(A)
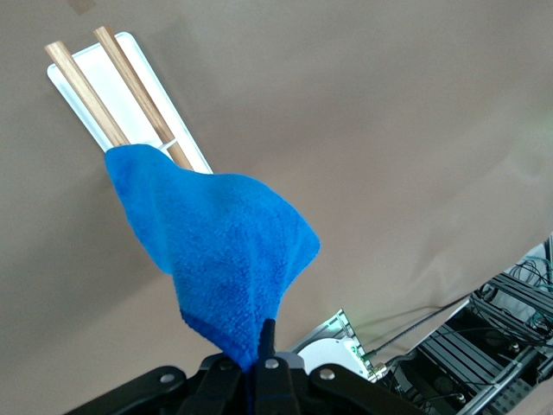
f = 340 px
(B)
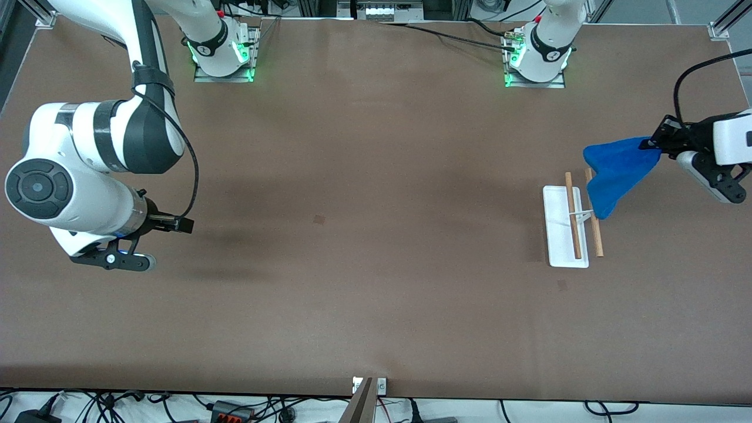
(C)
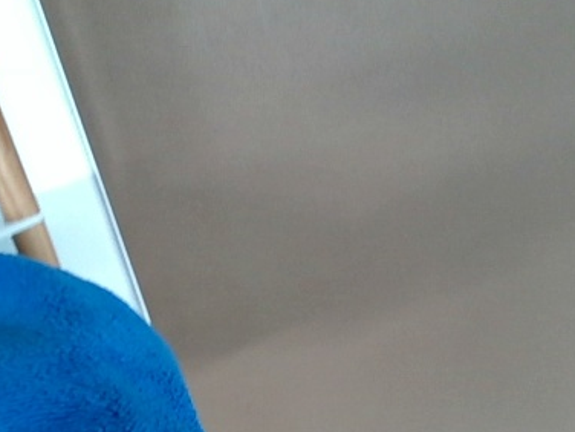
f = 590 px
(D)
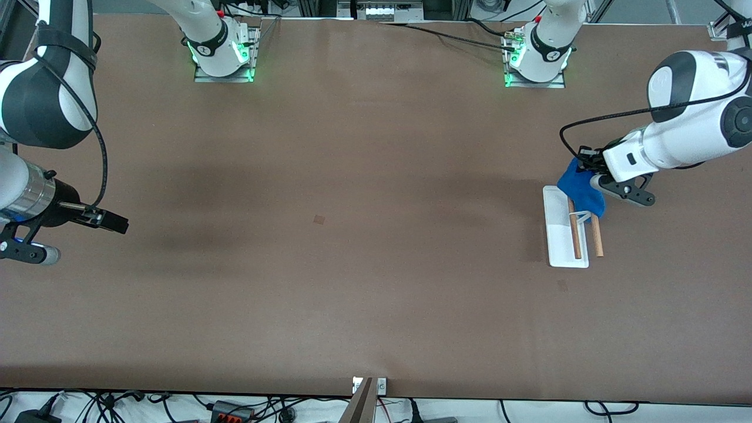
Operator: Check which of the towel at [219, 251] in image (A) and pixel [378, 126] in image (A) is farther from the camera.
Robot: pixel [378, 126] in image (A)
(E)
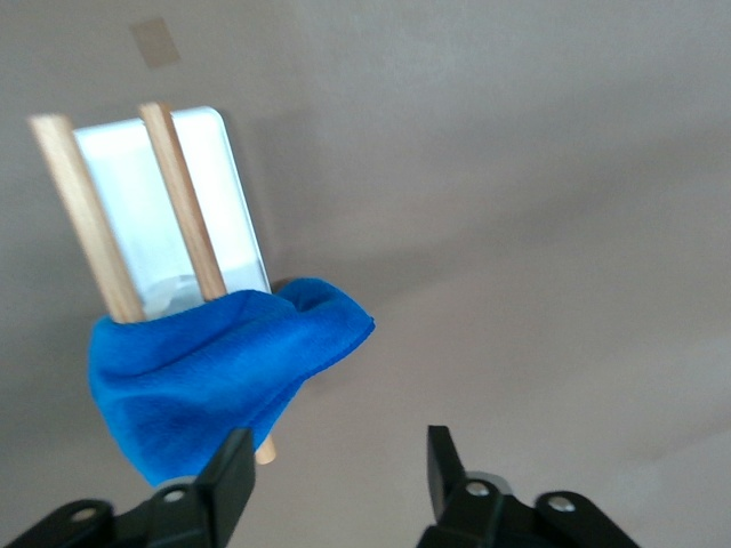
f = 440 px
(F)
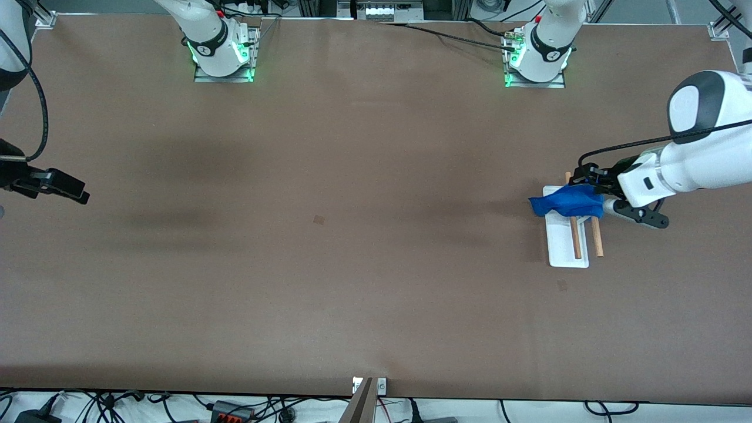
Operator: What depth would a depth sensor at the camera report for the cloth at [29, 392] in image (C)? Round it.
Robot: 12 cm
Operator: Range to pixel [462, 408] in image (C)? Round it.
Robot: 44 cm
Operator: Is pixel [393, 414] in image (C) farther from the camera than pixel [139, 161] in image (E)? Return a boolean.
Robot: true
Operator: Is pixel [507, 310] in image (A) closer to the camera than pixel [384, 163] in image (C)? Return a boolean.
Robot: false
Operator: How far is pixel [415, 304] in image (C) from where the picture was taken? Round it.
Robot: 41 cm
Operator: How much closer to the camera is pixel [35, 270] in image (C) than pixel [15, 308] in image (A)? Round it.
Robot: 30 cm
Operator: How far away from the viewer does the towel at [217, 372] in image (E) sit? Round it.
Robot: 24 cm
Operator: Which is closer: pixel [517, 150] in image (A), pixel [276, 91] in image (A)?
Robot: pixel [276, 91] in image (A)
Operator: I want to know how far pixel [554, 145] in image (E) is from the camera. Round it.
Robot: 41 cm
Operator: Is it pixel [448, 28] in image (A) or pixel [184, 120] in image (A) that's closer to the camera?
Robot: pixel [184, 120] in image (A)
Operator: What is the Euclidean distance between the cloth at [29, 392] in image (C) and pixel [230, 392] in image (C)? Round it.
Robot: 27 cm
